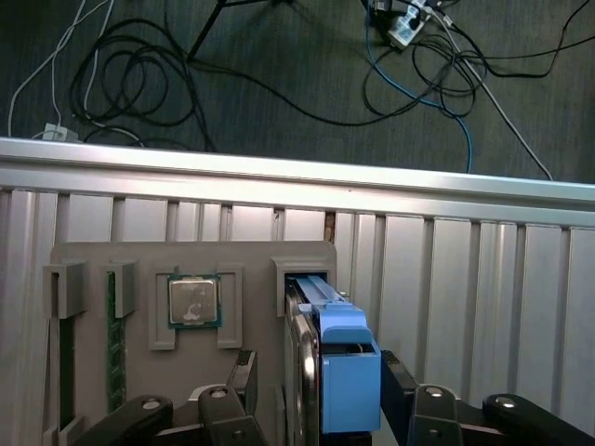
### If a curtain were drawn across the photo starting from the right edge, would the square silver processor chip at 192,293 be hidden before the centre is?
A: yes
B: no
B

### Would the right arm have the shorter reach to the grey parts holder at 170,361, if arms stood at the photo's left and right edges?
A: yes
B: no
B

